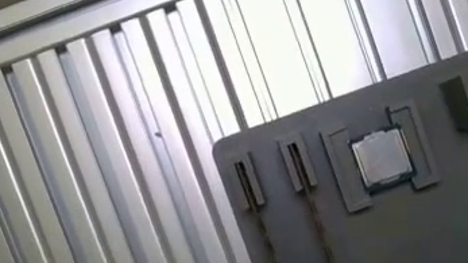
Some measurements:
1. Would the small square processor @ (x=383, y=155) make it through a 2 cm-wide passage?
no
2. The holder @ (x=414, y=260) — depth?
36.4 cm
